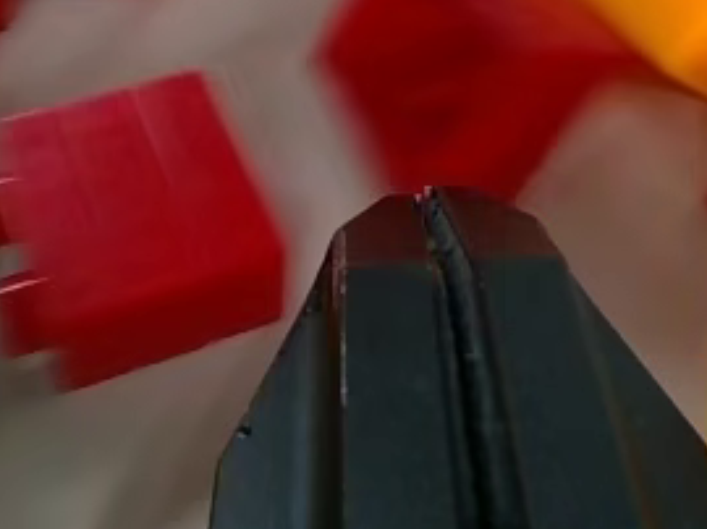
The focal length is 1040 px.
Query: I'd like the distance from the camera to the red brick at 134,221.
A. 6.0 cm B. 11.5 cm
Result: B. 11.5 cm
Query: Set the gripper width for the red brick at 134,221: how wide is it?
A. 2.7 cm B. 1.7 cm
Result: A. 2.7 cm
